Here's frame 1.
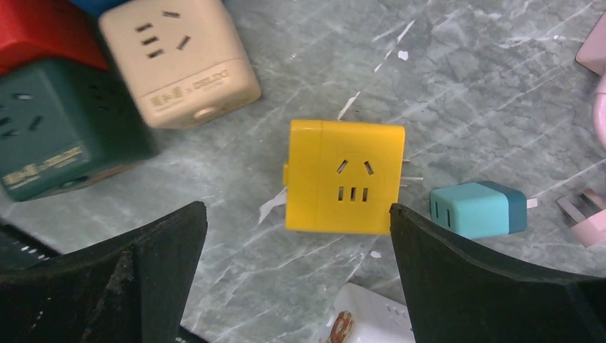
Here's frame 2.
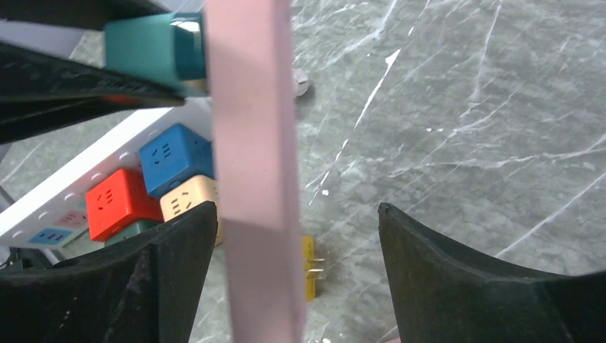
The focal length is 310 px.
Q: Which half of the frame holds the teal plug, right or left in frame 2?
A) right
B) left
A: B) left
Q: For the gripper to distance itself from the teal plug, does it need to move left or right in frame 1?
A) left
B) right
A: A) left
